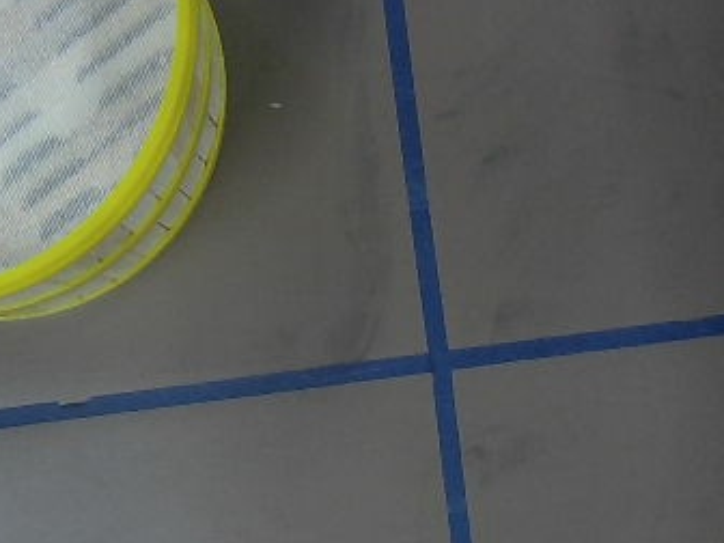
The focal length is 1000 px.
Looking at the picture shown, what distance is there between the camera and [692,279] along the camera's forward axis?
496 millimetres

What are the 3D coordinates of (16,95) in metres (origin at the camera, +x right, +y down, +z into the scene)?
(-0.142, -0.072, 0.409)

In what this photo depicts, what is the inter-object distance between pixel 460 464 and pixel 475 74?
191 mm

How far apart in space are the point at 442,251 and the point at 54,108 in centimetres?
19.4

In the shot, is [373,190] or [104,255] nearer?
[104,255]

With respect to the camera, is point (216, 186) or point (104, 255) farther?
point (216, 186)

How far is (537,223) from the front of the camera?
0.495m

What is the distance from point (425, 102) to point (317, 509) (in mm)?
207

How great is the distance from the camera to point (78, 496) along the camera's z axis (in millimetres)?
480

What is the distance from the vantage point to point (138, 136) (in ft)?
1.333

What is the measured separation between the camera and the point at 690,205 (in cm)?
49.8

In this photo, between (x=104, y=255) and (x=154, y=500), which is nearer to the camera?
(x=104, y=255)

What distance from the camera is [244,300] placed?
1.602 feet

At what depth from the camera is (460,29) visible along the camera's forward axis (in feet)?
1.636

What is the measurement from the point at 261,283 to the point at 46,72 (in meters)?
0.143

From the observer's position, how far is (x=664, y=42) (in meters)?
0.501

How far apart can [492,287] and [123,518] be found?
21.4 centimetres

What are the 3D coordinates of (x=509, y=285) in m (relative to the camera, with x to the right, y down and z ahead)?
(0.072, 0.007, 0.493)

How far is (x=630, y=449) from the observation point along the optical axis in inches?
19.30

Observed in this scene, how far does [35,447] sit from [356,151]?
8.48 inches

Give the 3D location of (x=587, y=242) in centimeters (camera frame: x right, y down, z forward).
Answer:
(10.9, -1.4, 49.5)
